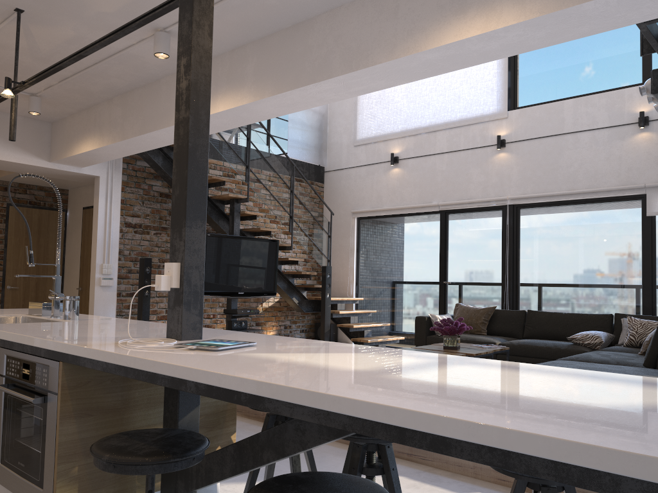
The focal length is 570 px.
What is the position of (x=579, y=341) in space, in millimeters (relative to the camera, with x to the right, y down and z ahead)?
(2555, 878, 5817)

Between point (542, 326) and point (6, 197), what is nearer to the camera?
point (542, 326)

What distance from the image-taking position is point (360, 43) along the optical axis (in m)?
3.42

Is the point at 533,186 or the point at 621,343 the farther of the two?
the point at 533,186

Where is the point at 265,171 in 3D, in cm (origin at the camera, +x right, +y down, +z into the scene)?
(-83, -109, 743)

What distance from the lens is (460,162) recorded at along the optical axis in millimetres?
8015

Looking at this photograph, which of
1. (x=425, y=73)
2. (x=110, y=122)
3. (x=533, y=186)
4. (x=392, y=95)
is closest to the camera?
(x=425, y=73)

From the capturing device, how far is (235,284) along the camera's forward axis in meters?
7.06

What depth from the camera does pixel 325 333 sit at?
318 inches

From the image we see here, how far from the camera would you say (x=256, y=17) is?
12.2ft

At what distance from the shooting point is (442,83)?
827 cm

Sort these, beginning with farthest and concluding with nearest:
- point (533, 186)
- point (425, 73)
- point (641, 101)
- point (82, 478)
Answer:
1. point (533, 186)
2. point (641, 101)
3. point (425, 73)
4. point (82, 478)

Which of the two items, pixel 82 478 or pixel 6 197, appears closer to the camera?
pixel 82 478

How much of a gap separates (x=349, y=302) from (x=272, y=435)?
712 centimetres

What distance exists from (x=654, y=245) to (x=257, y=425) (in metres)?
4.84

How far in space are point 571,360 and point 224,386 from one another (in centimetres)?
413

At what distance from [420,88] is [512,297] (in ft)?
11.1

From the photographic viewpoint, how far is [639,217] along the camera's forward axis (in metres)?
6.54

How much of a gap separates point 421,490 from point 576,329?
3897 mm

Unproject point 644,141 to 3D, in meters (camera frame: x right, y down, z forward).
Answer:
(3.58, -1.29, 6.47)

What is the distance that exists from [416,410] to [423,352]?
93 centimetres

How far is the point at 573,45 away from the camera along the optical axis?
7.13m

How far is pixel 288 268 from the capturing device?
9.06 metres
